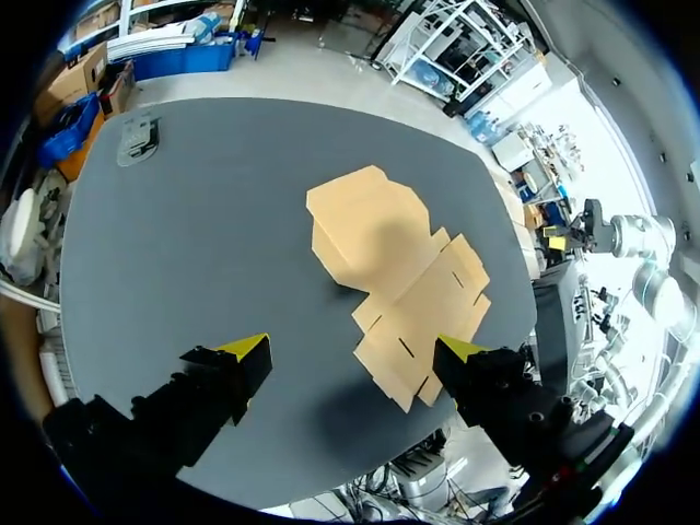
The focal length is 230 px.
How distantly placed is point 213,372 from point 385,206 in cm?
38.0

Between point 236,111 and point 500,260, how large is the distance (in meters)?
0.729

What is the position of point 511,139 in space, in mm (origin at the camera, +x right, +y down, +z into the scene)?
(2575, -1897, 2728)

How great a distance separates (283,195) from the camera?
0.321 metres

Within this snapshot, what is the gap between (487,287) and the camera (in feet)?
1.594

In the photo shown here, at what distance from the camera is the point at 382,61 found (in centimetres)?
233.4

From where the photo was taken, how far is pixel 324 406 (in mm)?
251

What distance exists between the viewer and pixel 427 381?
0.329m

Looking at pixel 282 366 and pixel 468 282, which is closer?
pixel 282 366

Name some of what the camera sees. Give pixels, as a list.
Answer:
- phone stand (140, 139)

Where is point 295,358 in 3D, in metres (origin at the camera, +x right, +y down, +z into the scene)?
(-0.069, 0.125, 0.259)

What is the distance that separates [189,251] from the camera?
0.776 ft

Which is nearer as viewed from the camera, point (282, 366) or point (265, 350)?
point (265, 350)

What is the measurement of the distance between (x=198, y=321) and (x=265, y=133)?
0.313 meters

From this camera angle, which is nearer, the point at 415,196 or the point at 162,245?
the point at 162,245

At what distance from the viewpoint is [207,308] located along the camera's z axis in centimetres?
22.8

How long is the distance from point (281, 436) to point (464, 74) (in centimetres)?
392.2

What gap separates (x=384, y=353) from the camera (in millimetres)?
311
